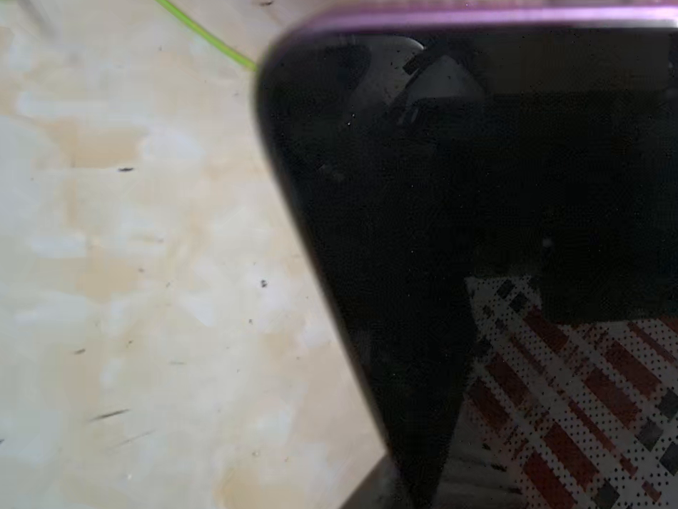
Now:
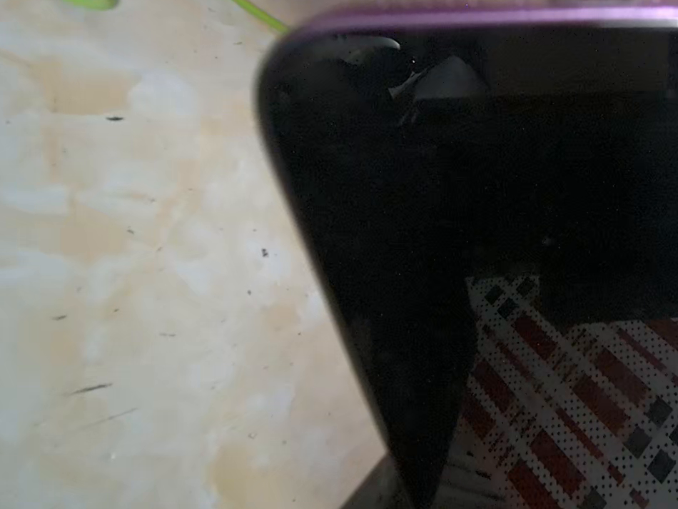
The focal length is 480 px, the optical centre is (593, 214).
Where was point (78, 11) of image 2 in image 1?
[92, 76]
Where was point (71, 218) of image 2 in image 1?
[89, 261]
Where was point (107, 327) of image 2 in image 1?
[122, 358]
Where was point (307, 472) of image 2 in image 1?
[308, 488]
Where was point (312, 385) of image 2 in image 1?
[312, 405]
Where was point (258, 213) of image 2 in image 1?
[257, 247]
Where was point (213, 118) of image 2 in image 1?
[214, 163]
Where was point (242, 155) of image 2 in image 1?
[241, 196]
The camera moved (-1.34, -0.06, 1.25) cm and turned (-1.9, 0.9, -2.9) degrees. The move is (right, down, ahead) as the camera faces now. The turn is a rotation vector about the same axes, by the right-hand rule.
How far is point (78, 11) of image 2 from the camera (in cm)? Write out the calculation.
In image 1: (92, 76)
Lens distortion: small, but non-square pixels can throw off triangulation
Estimated depth ≈ 13.5 cm
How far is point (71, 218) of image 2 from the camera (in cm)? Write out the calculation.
In image 1: (89, 261)
Lens distortion: small
Corrected for the turn = (89, 261) rotated by (1.9, -0.9, 2.9) degrees = (72, 220)
Parallax in y = 220 − 218 = 2 px, too small to triangulate
Estimated depth ≈ 13.0 cm
